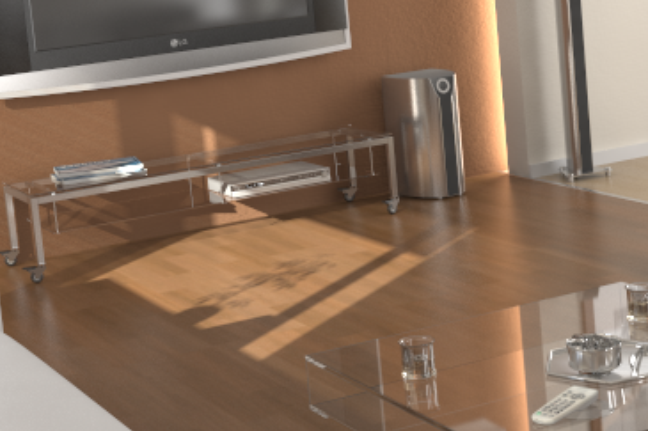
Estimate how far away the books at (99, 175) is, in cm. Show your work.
Endpoints: (52, 180), (145, 166)
Real size: about 37.1 cm
Size in the image = sqrt((145 - 52)^2 + (180 - 166)^2) = 94 px
Focal length: about 1570 px
Depth = focal length * real size / size in the image = 1570 * 37.1 / 94 = 619.6 cm
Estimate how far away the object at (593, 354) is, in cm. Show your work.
Endpoints: (566, 353), (621, 353)
Real size: about 11.5 cm
Size in the image = 621 - 566 = 55 px
Depth = focal length * real size / size in the image = 1570 * 11.5 / 55 = 328.3 cm
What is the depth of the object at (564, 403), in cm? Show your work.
Endpoints: (537, 424), (590, 388)
Real size: about 12.7 cm
Size in the image = sqrt((590 - 537)^2 + (424 - 388)^2) = 64 px
Depth = focal length * real size / size in the image = 1570 * 12.7 / 64 = 311.5 cm
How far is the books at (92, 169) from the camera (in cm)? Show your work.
Endpoints: (52, 177), (144, 165)
Real size: about 36.8 cm
Size in the image = sqrt((144 - 52)^2 + (177 - 165)^2) = 93 px
Depth = focal length * real size / size in the image = 1570 * 36.8 / 93 = 621.2 cm
